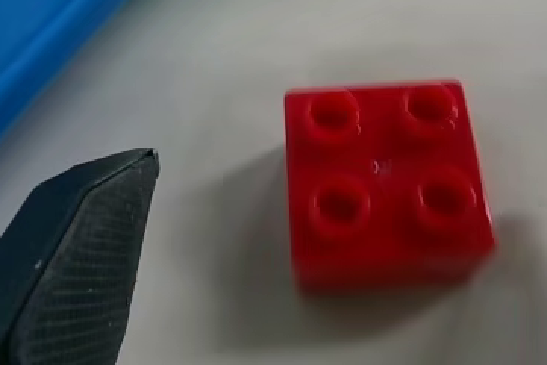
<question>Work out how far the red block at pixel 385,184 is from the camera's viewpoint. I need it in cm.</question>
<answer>10.1 cm.</answer>
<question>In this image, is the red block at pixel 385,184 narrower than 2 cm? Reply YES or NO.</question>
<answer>NO.</answer>
